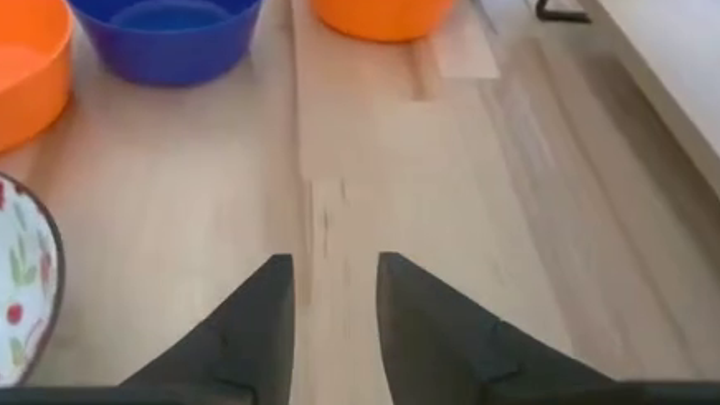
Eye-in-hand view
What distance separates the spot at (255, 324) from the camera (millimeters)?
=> 72 millimeters
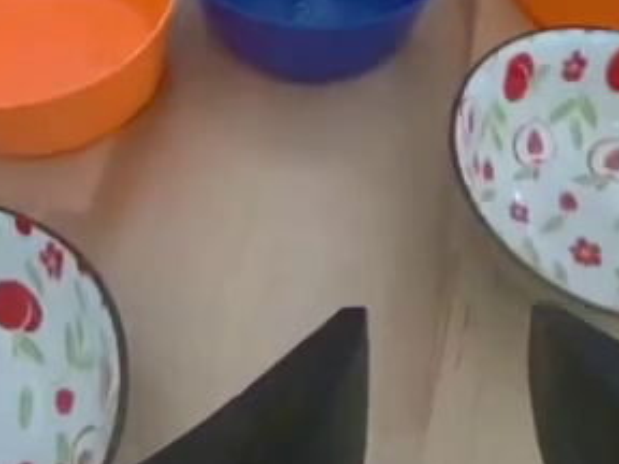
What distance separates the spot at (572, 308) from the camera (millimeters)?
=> 254 millimeters
